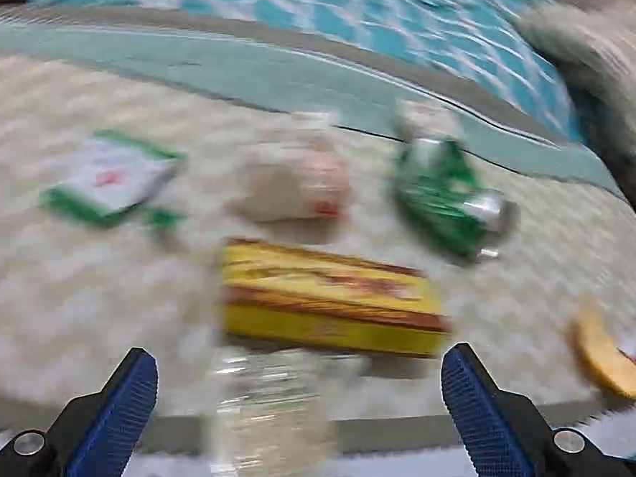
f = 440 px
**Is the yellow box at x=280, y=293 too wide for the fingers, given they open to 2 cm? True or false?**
true

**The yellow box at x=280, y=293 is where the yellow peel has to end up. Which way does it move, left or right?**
left

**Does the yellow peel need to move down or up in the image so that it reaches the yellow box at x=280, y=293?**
up

